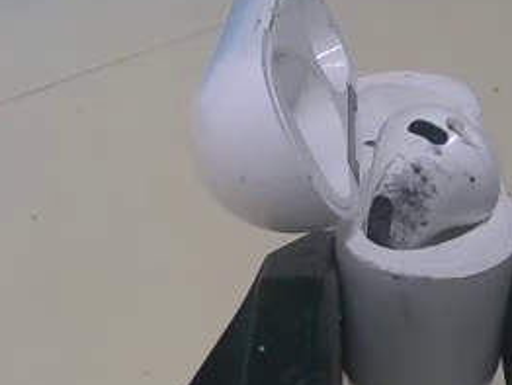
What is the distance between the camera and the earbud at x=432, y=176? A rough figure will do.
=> Roughly 3 in.
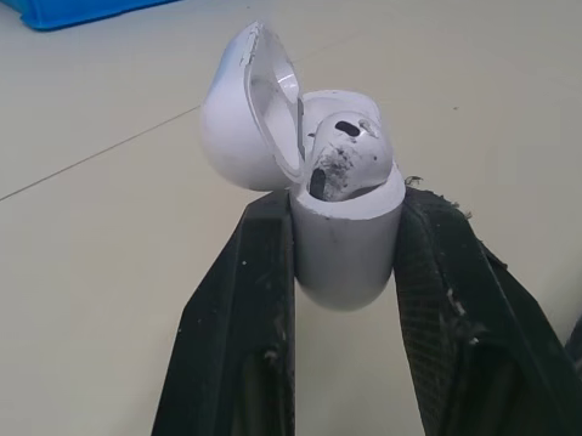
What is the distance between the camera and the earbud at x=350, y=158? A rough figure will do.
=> Roughly 3 in.
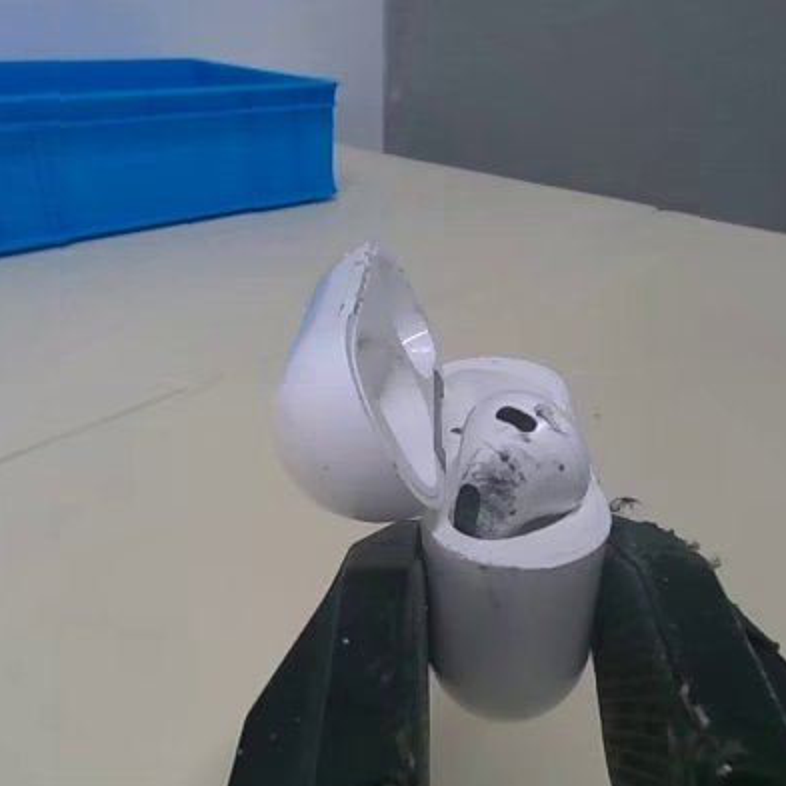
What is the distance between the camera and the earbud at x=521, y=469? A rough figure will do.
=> Roughly 3 in.
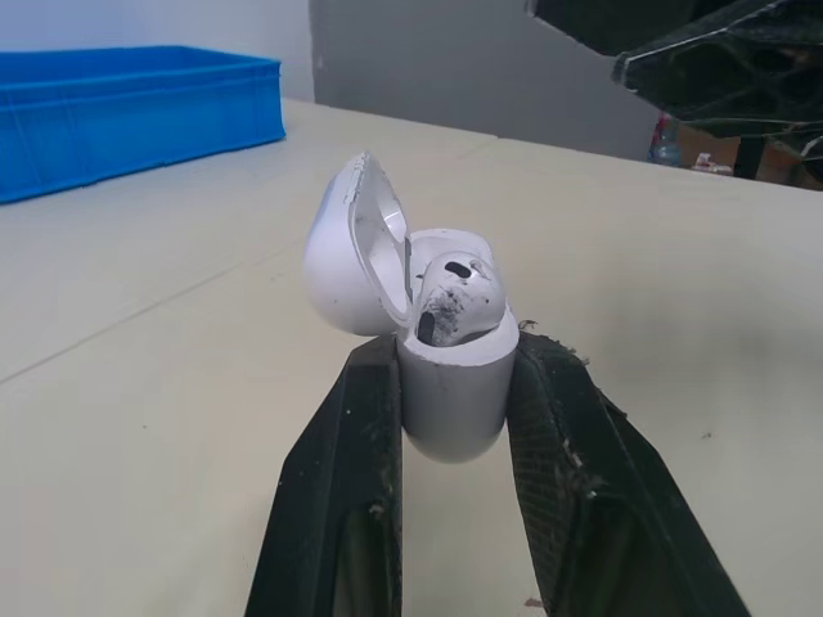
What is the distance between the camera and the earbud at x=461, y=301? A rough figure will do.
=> Roughly 3 in.
